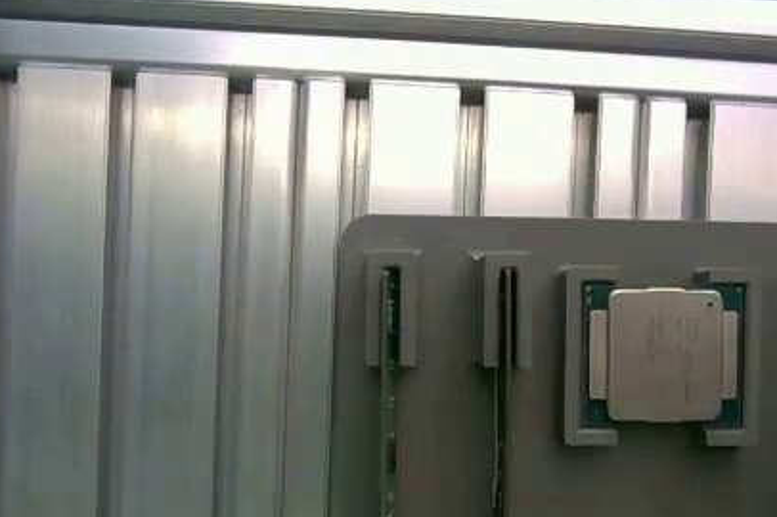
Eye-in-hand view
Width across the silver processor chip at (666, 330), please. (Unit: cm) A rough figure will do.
roughly 4cm
